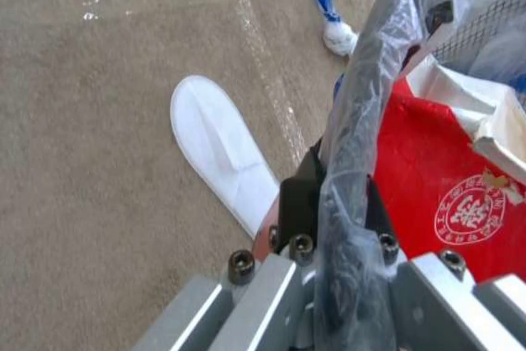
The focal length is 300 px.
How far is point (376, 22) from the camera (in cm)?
10.9
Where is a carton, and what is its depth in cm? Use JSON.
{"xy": [456, 199], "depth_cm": 15.4}
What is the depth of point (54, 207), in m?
0.349
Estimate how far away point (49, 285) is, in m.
0.331
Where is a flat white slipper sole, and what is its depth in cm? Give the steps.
Position in the image: (219, 149)
Opposite edges: (197, 173), (250, 135)
Apparent span = √((250 - 197)² + (173 - 135)²) = 65 px
Actual span ≈ 10.5 cm
Distance = focal length × actual span / apparent span = 300 × 10.5 / 65 = 48.5 cm
